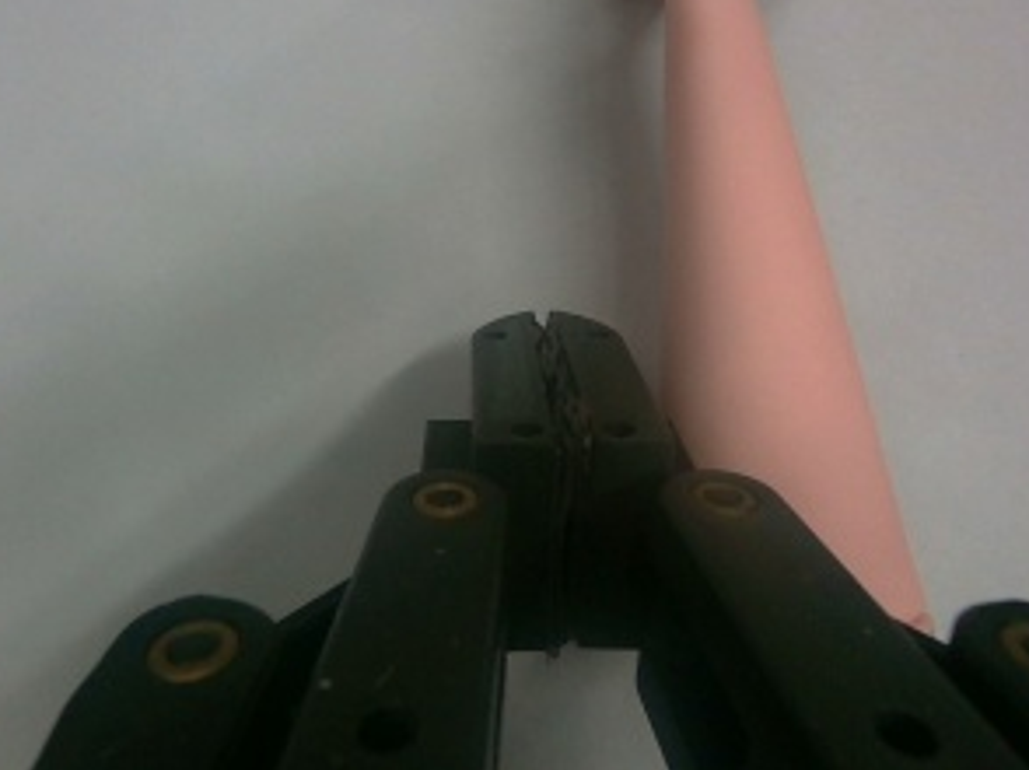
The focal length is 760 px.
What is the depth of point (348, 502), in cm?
10.8
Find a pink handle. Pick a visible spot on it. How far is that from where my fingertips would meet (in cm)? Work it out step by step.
Where the fingertips would meet: pixel (534, 404), depth ≈ 11.4 cm
Pink handle: pixel (764, 390), depth ≈ 8.4 cm
Forward = object depth - fingertip depth = 8.4 - 11.4 = -3.0 cm
Right of the fingertips ≈ 2.3 cm
Down from the fingertips ≈ -0.3 cm
Distance = √(forward² + right² + down²) = √((-3.0)² + 2.3² + (-0.3)²) = 3.8 cm
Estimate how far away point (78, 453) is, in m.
0.109
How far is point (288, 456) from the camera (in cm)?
11.0
